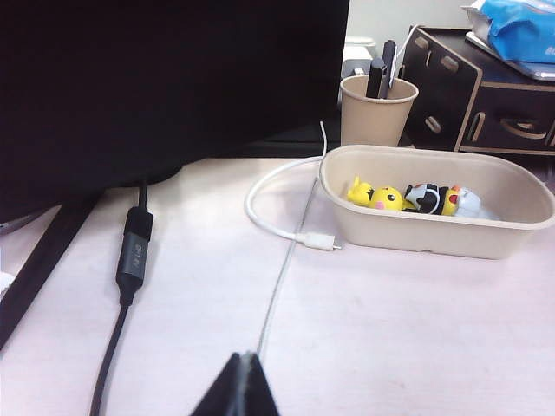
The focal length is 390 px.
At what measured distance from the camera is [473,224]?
286 mm

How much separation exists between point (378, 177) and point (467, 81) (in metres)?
0.117

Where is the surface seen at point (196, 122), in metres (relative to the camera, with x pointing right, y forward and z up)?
(-0.074, 0.329, 0.072)

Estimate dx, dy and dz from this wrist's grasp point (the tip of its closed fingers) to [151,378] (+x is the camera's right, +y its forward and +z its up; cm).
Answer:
(-6.8, 13.5, -6.1)

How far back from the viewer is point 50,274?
0.293 m

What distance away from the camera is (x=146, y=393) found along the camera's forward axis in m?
0.223

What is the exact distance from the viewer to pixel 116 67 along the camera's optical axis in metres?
0.266

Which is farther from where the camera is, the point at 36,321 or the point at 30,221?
the point at 30,221

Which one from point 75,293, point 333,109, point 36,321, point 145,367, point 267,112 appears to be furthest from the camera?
point 333,109

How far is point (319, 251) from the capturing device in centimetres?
32.5

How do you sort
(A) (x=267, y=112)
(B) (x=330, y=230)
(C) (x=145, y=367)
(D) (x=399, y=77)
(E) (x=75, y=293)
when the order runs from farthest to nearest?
(D) (x=399, y=77)
(A) (x=267, y=112)
(B) (x=330, y=230)
(E) (x=75, y=293)
(C) (x=145, y=367)

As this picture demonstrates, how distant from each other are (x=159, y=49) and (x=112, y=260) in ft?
0.531

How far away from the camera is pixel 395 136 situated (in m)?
0.393

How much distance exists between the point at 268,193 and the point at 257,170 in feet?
0.157

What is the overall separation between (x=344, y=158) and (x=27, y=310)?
0.911 ft

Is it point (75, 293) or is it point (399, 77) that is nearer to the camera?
point (75, 293)

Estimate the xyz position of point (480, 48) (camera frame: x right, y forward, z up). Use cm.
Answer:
(21.6, 43.7, 17.8)

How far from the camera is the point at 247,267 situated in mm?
307

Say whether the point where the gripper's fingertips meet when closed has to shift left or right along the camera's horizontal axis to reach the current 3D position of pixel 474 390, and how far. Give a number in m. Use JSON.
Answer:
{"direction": "right", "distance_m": 0.120}

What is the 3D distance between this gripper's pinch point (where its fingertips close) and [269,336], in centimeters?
16.7

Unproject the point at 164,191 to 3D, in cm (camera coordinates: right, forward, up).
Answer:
(-11.9, 38.9, 1.8)

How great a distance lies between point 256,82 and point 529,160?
326mm

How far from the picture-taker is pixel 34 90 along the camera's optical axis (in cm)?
24.3

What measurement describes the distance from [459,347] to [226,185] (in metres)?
0.252

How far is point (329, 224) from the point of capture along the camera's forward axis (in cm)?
35.6

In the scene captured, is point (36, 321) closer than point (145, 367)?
No

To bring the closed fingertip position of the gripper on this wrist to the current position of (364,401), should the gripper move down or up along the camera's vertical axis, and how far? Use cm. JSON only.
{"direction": "down", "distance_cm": 7.1}
